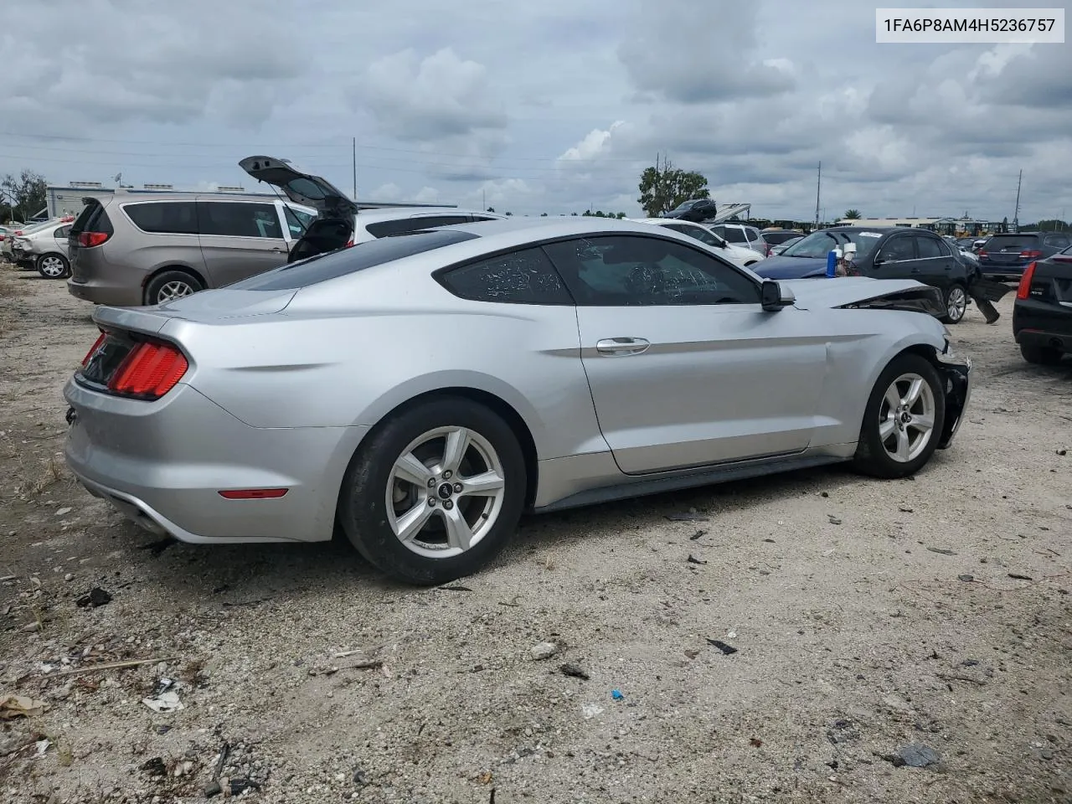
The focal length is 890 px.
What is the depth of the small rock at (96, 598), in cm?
346.1
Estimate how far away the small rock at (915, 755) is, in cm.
248.2
